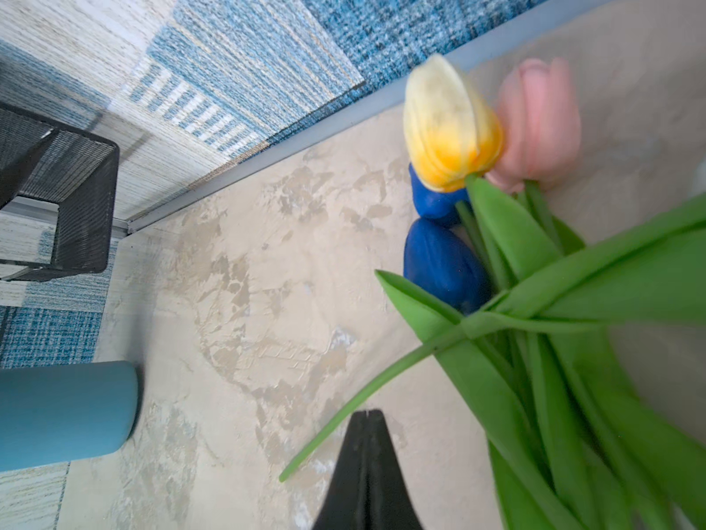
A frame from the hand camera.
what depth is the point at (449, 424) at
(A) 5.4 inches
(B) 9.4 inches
A

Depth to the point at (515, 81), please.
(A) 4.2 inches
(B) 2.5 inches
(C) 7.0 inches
A

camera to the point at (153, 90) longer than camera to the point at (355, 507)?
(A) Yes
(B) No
A

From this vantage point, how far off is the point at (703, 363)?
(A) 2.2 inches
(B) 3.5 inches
B

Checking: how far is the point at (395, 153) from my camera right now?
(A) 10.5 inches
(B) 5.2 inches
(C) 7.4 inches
C

